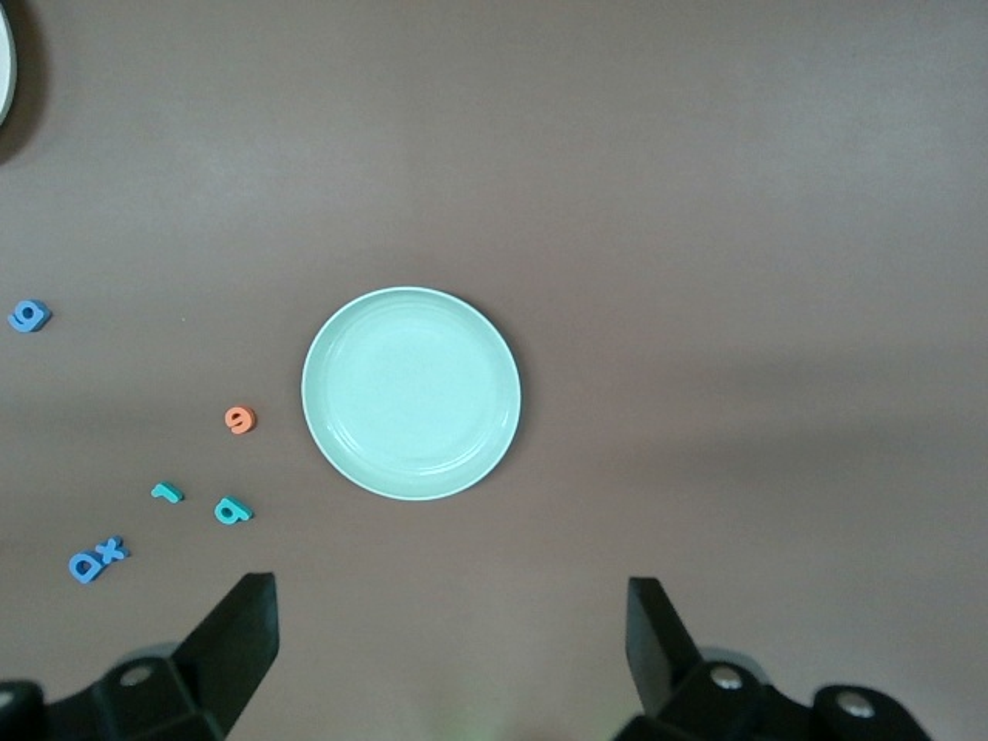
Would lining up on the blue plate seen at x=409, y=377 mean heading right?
no
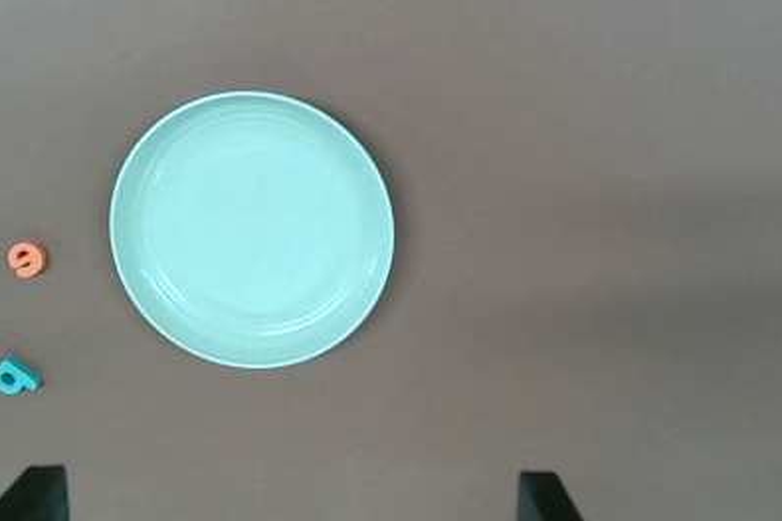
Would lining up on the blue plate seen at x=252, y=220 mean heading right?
no
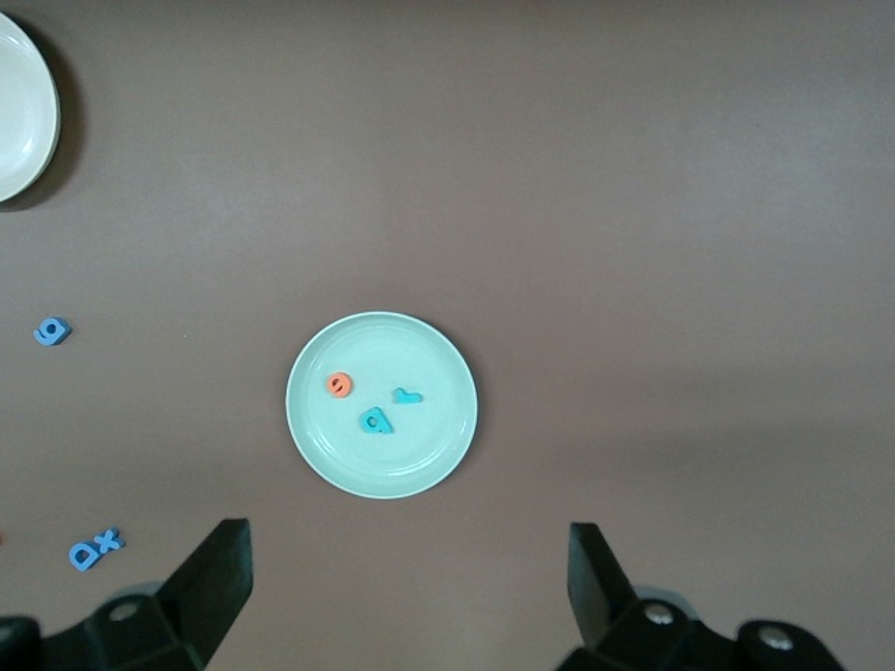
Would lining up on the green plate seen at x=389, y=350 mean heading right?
no
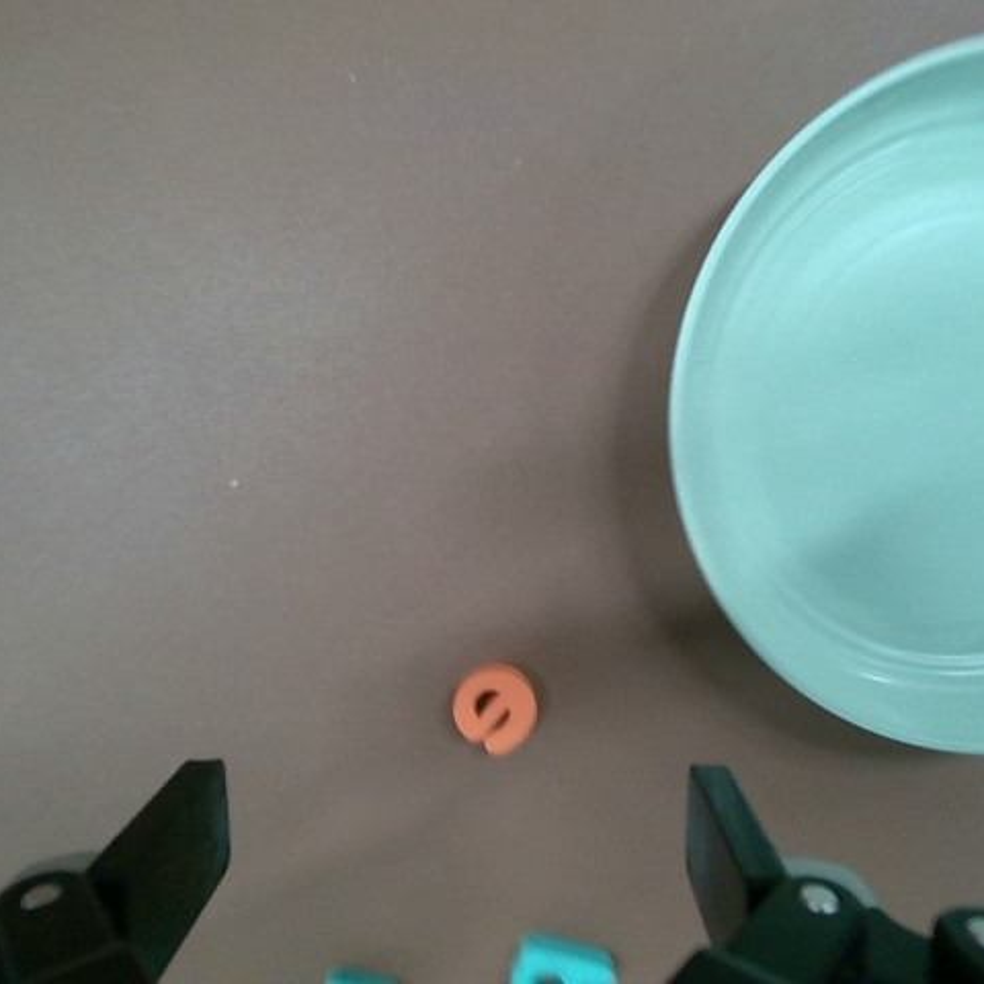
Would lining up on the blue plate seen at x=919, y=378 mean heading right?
yes
